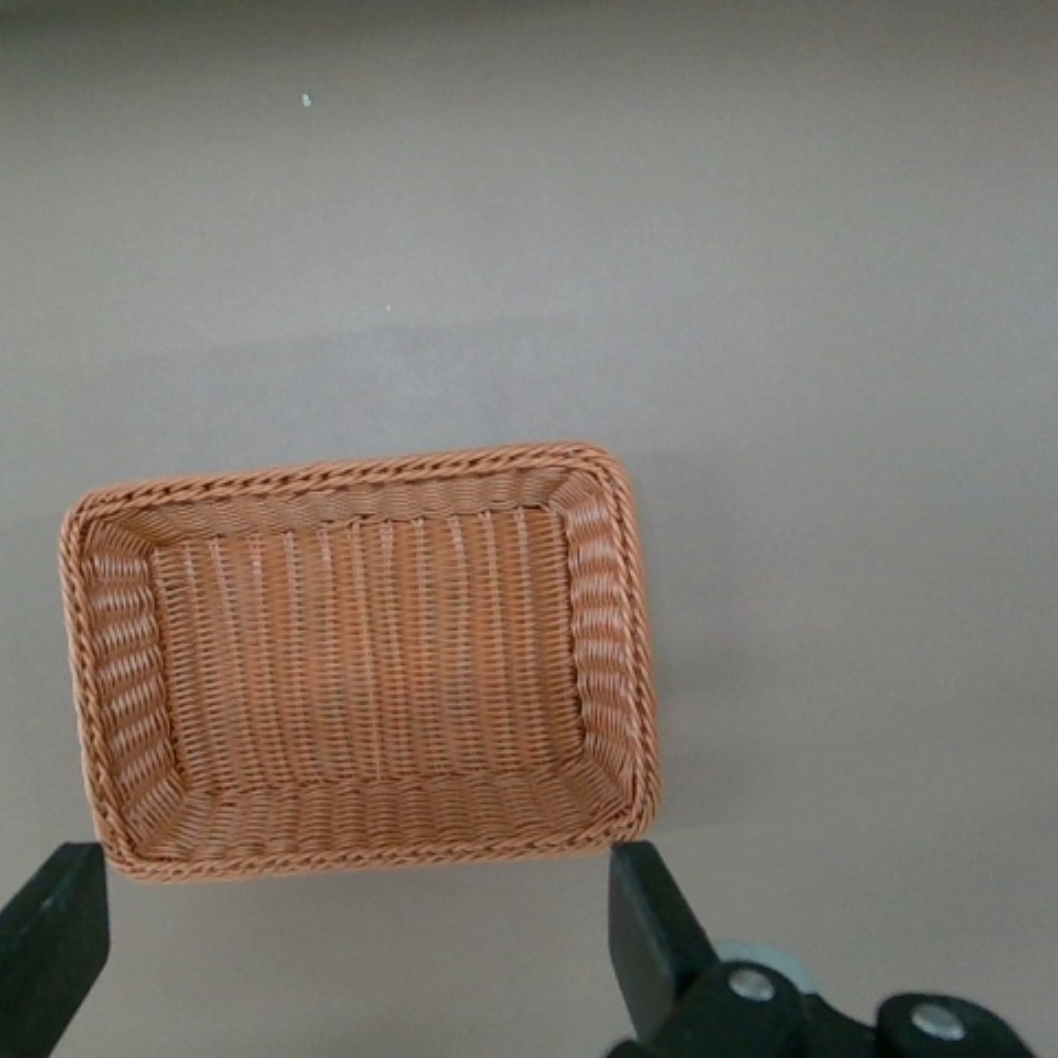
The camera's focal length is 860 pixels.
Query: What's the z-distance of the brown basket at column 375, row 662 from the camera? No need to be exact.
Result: 55 centimeters
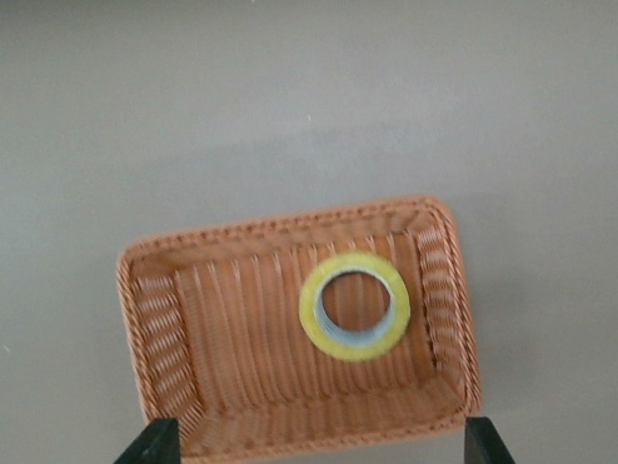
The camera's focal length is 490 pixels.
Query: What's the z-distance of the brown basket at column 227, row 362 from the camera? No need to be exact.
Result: 54 centimeters
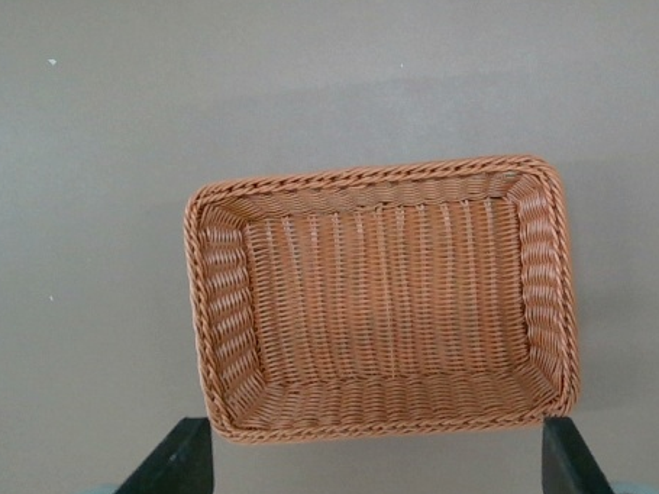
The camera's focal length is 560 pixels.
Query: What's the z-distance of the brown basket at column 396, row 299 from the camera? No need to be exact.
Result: 55 centimeters
